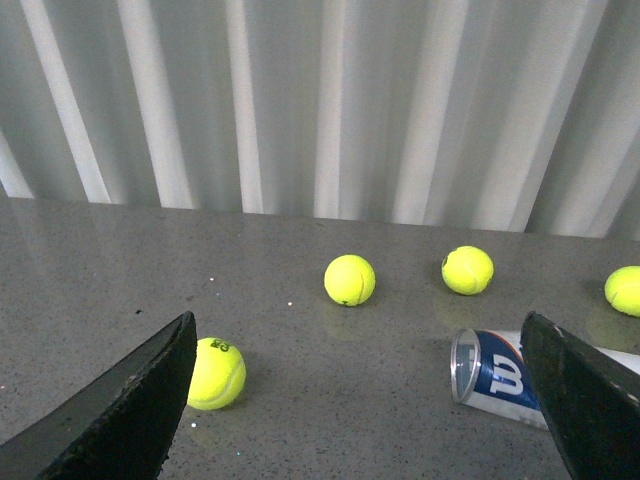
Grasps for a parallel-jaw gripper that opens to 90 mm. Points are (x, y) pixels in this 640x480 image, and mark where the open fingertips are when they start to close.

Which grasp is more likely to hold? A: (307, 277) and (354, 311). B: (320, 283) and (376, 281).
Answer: B

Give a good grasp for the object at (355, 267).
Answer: [[321, 287], [377, 278]]

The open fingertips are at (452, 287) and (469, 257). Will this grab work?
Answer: Yes

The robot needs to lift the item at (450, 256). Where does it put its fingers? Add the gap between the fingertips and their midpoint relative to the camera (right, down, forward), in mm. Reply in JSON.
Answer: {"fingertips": [[437, 268], [497, 278]], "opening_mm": 82, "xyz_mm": [207, 38, 557]}

